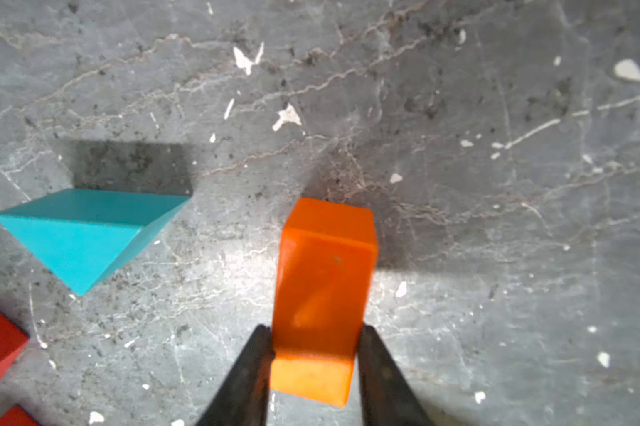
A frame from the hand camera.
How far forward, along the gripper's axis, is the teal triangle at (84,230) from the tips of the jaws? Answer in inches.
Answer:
0.5 inches
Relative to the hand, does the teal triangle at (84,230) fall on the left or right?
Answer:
left
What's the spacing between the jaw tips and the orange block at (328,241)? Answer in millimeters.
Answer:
35 millimeters
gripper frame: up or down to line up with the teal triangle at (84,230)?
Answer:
up
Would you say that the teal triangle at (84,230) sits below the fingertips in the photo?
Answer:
no
